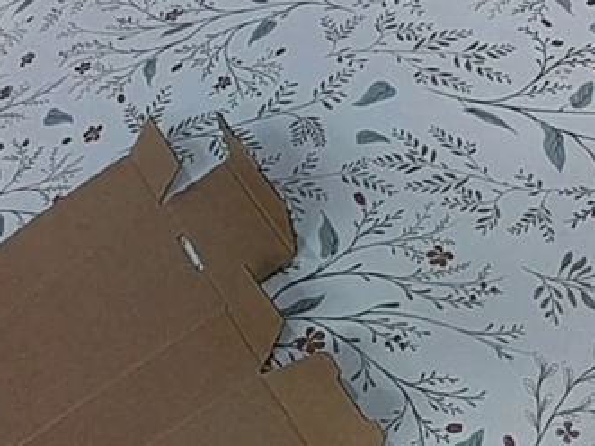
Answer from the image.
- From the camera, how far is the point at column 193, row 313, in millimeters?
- 368 millimeters or so.
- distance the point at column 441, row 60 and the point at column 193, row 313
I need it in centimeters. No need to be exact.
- It's about 25 centimeters.
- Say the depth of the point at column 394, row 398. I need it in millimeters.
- I'd estimate 322 millimeters.
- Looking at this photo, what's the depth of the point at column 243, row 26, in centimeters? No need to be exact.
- Its depth is about 49 centimeters.
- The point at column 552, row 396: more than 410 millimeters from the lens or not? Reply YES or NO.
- NO
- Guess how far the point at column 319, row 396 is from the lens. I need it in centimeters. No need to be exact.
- I'd say 31 centimeters.
